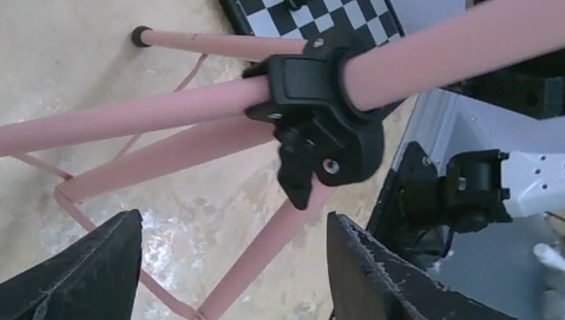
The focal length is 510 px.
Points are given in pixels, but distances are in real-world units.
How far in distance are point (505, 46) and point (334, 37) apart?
0.057m

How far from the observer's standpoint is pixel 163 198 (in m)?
0.453

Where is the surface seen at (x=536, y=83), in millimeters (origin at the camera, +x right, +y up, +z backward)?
(125, 38, -253)

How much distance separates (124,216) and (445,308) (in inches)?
3.31

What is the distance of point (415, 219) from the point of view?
67.3cm

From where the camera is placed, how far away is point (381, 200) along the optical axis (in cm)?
67.5

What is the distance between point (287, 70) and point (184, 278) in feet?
1.082

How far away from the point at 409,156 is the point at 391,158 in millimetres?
35

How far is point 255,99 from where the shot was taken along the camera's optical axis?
17.3 cm

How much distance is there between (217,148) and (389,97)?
9.2 centimetres

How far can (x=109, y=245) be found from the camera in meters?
0.112

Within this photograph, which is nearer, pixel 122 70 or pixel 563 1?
pixel 563 1

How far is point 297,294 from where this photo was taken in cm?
54.4

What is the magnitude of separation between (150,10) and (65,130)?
313 millimetres

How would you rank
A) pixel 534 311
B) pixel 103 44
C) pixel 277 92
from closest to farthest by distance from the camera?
pixel 277 92, pixel 103 44, pixel 534 311

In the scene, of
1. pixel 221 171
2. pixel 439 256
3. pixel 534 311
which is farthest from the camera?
pixel 534 311

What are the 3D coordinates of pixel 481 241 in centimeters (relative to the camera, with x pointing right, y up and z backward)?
(31.5, -12.8, -82.3)

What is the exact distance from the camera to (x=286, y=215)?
0.742 feet

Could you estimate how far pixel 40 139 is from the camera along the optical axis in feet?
0.672

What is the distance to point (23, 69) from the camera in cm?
38.6

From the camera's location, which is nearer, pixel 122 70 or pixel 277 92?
pixel 277 92

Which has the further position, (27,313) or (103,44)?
(103,44)

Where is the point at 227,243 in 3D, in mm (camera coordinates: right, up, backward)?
(-54, -80, -493)
